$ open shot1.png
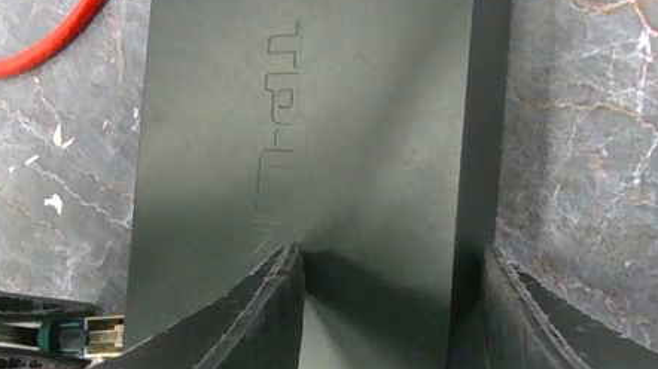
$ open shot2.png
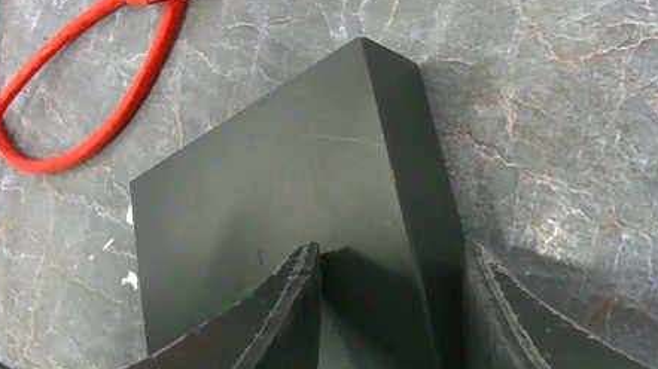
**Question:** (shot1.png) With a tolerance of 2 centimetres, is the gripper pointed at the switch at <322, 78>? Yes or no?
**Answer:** no

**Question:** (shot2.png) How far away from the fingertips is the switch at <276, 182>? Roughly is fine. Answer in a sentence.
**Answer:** It's 4 centimetres.

